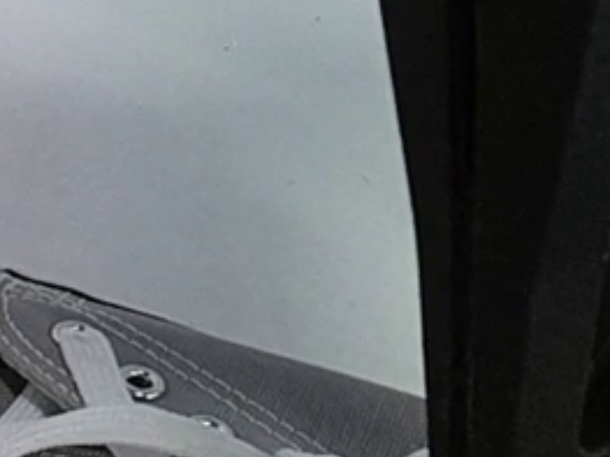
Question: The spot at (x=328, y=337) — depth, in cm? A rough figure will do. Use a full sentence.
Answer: From where the picture was taken, the spot at (x=328, y=337) is about 20 centimetres away.

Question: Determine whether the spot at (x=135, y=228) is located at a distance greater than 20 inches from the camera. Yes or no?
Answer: no

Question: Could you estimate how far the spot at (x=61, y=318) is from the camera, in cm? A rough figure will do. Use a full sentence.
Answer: The range from the camera to the spot at (x=61, y=318) is 15 centimetres.

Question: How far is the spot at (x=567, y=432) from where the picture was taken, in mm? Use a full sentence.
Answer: The spot at (x=567, y=432) lies at roughly 75 millimetres from the camera.

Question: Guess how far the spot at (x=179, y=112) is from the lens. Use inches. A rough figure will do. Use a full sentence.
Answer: The camera sees the spot at (x=179, y=112) at a depth of 10 inches.

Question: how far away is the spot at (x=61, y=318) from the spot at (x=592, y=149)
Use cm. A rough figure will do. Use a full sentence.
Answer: Measured point to point, the spot at (x=592, y=149) and the spot at (x=61, y=318) are 12 centimetres apart.

